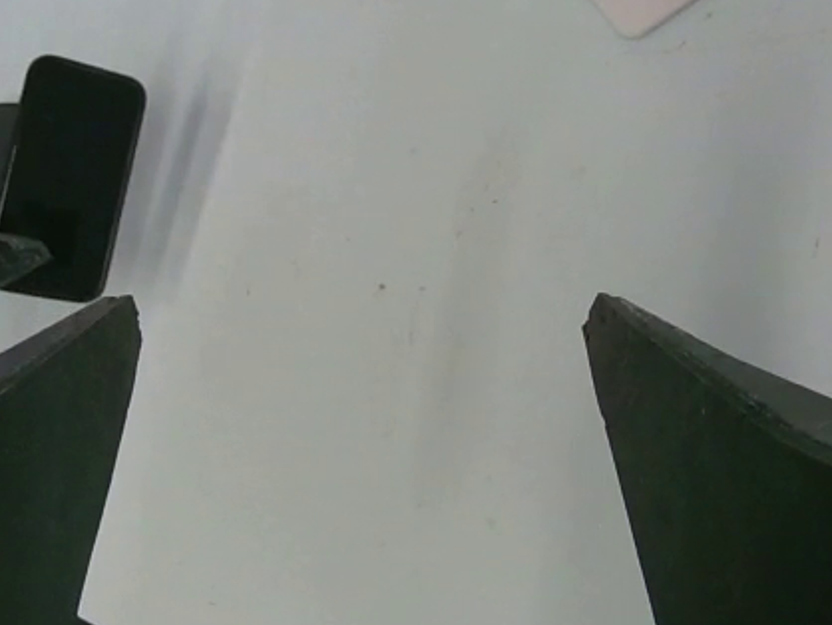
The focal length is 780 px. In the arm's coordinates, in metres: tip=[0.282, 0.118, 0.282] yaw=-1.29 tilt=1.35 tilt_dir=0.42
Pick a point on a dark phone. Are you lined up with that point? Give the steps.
Dark phone: pixel (82, 112)
Where the gripper would land if it went straight down: (677, 457)
Error right in the picture ≈ -0.314 m
Error up in the picture ≈ 0.229 m
Picture right, in the arm's axes = (cos(yaw), sin(yaw)) = (cos(-1.29), sin(-1.29)) = (0.277, -0.961)
Picture up, in the arm's axes = (-sin(yaw), cos(yaw)) = (0.961, 0.277)
Move = error right × picture right + error up × picture up = -0.314 × (0.277, -0.961) + 0.229 × (0.961, 0.277) = (0.133, 0.365) m
New position = tip + move = (0.282, 0.118) + (0.133, 0.365) = (0.415, 0.483) m
Distance to move = √(0.133² + 0.365²) = 0.388 m
Lined up (within 0.02 m)? 0.388 ≥ 0.02, so no
